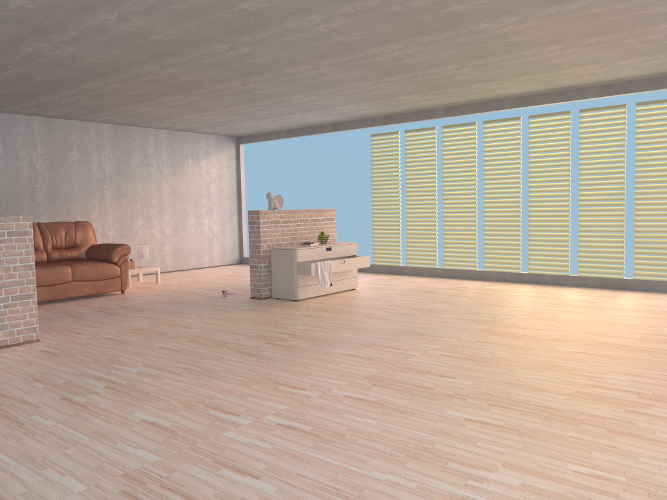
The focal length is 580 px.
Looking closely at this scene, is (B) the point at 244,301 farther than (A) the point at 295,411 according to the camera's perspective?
Yes

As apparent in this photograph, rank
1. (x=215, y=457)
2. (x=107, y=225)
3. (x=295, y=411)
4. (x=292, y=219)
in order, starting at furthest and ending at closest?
(x=107, y=225), (x=292, y=219), (x=295, y=411), (x=215, y=457)

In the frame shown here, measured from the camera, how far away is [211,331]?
5.13 metres

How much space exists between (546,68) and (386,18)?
252 centimetres

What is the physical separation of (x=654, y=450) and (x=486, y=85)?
5.20 meters

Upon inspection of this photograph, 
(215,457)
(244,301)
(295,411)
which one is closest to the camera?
(215,457)

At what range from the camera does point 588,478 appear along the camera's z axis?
7.35ft

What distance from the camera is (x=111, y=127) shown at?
9.20 meters

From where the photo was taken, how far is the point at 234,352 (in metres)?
4.34

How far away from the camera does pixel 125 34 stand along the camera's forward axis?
4.55m

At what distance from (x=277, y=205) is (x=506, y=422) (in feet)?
15.4

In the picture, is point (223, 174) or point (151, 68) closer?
point (151, 68)

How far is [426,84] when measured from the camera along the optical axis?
6.72 meters

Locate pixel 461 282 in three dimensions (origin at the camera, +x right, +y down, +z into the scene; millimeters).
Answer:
(1772, 446, 7997)

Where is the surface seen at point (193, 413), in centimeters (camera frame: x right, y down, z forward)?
(-74, 86, 306)

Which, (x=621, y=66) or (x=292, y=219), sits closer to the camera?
(x=621, y=66)

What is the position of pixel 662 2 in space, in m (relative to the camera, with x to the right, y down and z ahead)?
(2.33, -1.76, 4.09)

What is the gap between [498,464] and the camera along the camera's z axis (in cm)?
238

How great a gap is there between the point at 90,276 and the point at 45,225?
1.06 metres

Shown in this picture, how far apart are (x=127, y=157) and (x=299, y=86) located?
4.06 metres

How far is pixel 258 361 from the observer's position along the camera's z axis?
4082mm

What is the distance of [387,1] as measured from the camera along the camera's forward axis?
3958 mm

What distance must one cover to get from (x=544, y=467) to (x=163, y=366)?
2.61 meters
